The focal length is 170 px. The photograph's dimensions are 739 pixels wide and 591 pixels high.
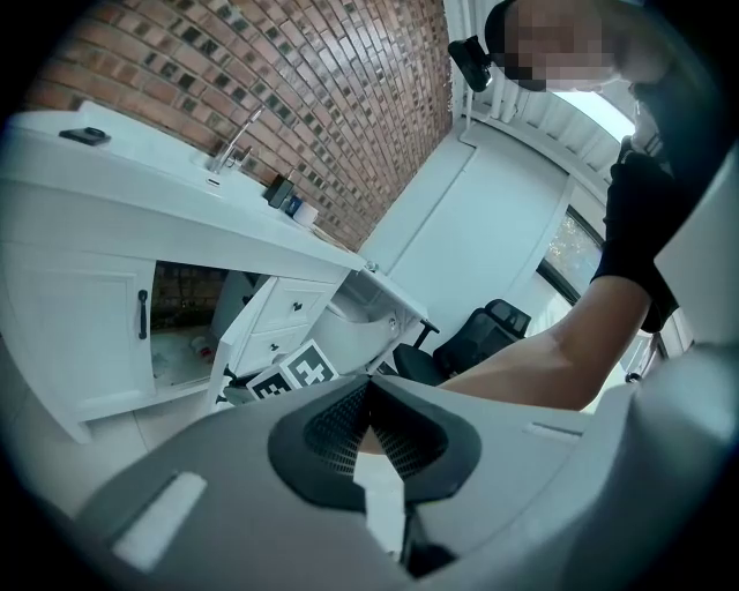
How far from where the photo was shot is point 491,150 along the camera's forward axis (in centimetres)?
123.7

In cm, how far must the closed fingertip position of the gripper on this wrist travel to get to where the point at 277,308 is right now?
50.4

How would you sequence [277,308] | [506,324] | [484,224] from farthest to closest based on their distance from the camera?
[484,224] > [506,324] > [277,308]

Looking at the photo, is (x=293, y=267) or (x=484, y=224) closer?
(x=293, y=267)

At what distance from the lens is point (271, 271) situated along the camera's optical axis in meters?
0.405

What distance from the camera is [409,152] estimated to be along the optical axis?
119.6cm

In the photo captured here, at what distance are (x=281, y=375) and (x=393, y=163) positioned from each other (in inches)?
58.85

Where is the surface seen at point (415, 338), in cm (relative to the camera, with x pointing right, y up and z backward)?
(36.9, -38.2, -139.8)

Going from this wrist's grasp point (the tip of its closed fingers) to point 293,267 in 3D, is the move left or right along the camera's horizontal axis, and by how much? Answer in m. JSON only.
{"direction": "left", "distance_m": 0.221}

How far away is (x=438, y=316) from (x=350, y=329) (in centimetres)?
77.4

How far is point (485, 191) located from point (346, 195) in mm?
1245

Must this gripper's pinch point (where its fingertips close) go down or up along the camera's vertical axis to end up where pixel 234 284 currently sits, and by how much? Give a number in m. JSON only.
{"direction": "up", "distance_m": 0.081}

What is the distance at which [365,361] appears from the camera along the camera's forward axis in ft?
3.713

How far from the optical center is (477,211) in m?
1.309

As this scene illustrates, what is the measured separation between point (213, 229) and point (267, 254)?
5.42 inches

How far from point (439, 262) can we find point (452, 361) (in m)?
0.806

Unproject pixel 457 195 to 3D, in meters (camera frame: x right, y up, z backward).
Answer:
(0.787, 0.880, -1.364)

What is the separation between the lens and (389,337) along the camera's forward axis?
108.2cm

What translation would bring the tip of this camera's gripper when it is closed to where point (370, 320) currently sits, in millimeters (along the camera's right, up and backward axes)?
(-12, -131, -1045)

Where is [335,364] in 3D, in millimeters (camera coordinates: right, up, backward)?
(-246, -501, -1160)

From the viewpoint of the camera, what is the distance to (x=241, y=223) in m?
0.238

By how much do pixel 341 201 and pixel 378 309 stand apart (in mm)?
795

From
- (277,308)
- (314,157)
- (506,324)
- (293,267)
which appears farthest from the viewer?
(506,324)

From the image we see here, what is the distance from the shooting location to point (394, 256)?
5.079ft

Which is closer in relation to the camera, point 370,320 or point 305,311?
point 305,311

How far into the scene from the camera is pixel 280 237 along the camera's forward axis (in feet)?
1.053
